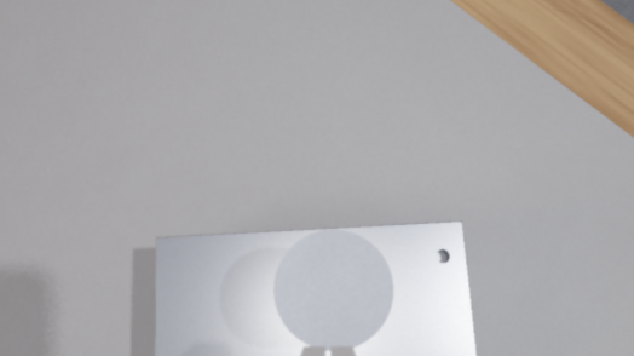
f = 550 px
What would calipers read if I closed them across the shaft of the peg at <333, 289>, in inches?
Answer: 1
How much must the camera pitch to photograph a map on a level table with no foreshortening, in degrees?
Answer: 15
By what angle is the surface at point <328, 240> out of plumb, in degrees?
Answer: 90
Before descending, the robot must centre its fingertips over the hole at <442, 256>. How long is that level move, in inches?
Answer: 2
